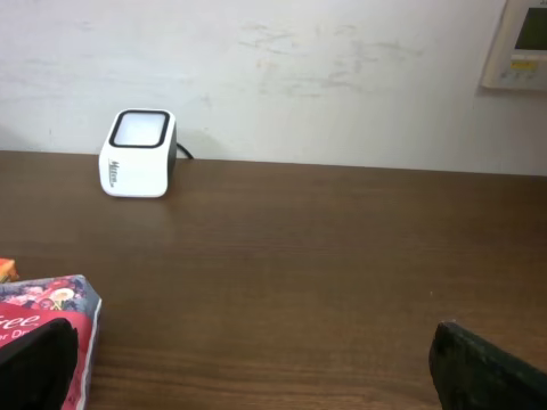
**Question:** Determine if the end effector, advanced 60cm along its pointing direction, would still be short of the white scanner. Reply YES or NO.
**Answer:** NO

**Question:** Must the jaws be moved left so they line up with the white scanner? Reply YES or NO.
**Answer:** YES

